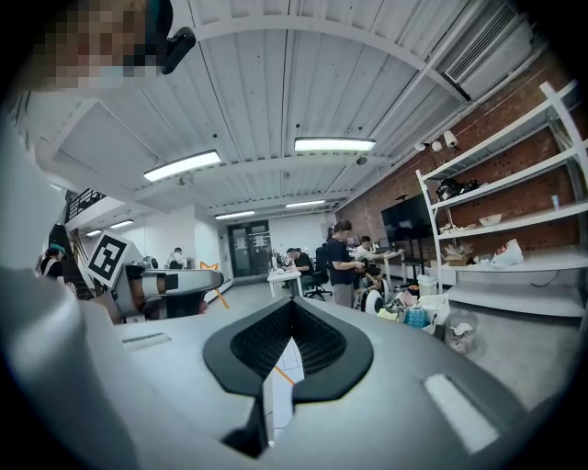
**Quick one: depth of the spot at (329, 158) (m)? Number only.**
2.51

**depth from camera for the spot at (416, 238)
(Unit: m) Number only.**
1.95

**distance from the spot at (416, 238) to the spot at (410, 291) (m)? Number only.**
0.92

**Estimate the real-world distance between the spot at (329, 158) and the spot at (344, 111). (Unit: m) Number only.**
1.04

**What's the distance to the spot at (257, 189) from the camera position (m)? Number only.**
3.64

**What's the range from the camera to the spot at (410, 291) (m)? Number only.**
1.82

